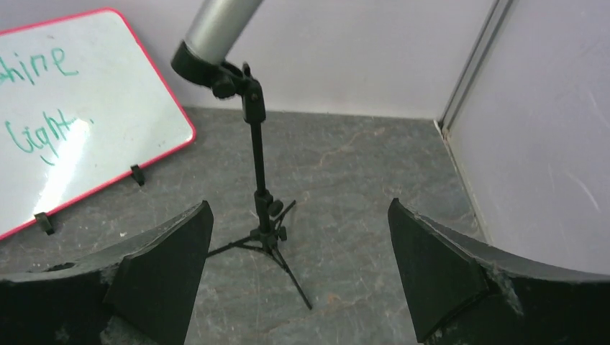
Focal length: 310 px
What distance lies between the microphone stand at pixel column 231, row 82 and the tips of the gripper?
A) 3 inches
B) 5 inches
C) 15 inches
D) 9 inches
B)
